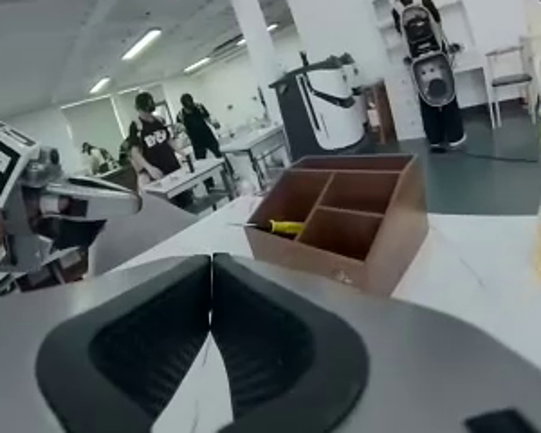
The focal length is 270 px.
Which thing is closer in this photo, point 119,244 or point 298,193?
point 298,193

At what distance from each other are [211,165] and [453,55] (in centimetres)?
259.8

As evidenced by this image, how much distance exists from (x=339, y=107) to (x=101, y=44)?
361.5 centimetres

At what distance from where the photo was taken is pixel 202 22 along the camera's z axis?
12.268 feet

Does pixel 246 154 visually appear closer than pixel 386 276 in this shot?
No

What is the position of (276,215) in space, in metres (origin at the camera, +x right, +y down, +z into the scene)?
(0.010, -0.001, 0.427)

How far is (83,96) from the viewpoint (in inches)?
191.42

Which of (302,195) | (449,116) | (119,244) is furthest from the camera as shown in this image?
(449,116)

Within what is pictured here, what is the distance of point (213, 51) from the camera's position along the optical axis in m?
5.295

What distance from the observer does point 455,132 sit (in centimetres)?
224.8

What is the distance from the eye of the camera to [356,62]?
2992 millimetres

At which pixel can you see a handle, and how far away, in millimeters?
(285, 228), 417 millimeters

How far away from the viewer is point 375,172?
1.046 ft

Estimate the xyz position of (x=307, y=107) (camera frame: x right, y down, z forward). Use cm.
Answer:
(37.2, -98.6, 241.1)

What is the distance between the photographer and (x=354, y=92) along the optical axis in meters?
2.814

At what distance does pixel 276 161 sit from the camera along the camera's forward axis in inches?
141.05

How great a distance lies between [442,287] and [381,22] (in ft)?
10.788

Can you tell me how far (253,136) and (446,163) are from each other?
1949 mm
